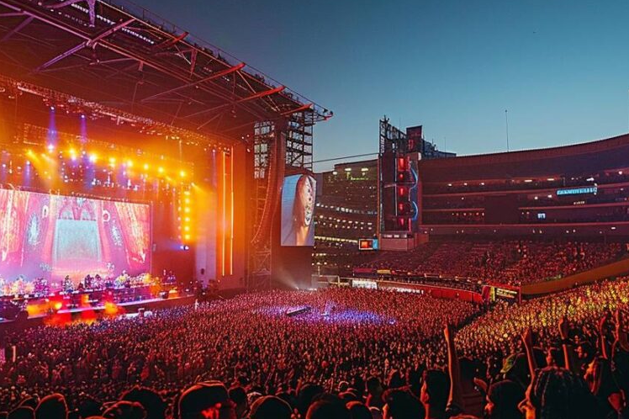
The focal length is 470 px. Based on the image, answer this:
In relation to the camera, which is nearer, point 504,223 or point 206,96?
point 206,96

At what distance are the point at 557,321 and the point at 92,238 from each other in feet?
82.1

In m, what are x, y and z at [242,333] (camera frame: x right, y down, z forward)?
(-2.45, 4.22, 15.98)

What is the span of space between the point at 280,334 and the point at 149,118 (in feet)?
61.8

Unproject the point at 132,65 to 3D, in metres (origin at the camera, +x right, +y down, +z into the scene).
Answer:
(-9.79, -7.76, 25.12)

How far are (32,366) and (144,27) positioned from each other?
15708mm

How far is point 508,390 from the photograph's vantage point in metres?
3.95

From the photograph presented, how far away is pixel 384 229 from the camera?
44.7 m

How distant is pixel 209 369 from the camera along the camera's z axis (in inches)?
467

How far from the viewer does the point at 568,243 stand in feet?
138

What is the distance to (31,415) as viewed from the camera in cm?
454

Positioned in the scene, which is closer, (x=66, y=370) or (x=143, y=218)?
(x=66, y=370)

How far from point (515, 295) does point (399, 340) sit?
1567 centimetres

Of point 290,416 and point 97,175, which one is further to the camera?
point 97,175

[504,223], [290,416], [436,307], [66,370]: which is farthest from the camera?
[504,223]

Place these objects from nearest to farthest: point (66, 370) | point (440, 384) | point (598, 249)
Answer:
point (440, 384) → point (66, 370) → point (598, 249)

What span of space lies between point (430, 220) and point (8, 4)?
4580 centimetres

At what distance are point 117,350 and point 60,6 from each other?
13.9 meters

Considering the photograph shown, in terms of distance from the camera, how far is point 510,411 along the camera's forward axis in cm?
387

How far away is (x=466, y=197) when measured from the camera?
175ft

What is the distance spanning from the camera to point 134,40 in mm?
23001

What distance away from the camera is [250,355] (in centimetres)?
1260

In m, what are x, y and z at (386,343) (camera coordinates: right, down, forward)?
(2.19, 4.09, 14.37)
